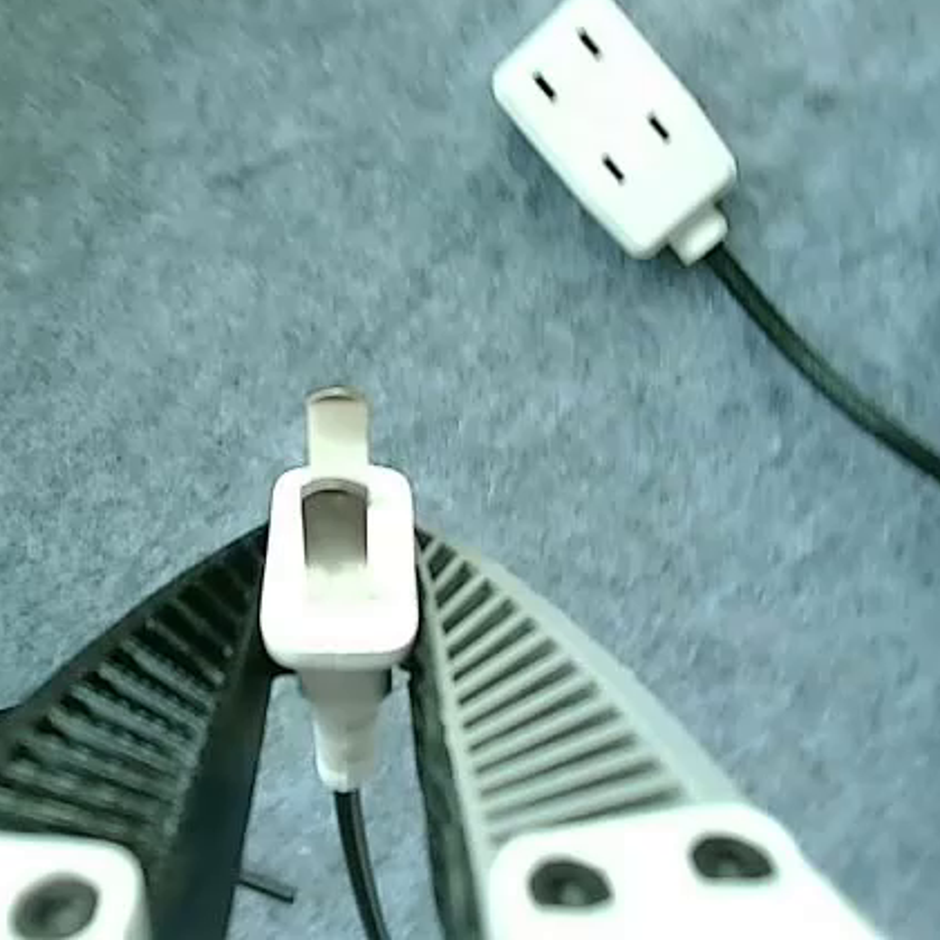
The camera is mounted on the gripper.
- How far away does the plug seen at x=585, y=88 sit from the point where this was shot?
1. 15.5 in
2. 8.4 in
- 2
- How big is the plug seen at x=585, y=88 along its longest side?
1. 2.4 in
2. 1.3 in
3. 0.7 in
- 1
